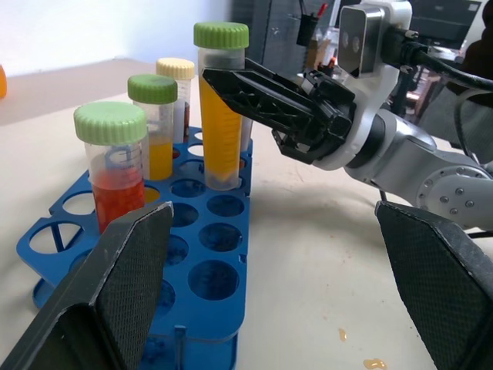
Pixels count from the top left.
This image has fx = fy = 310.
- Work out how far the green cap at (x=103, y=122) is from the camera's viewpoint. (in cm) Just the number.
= 15.1
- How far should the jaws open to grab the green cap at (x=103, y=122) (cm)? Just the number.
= 3.5
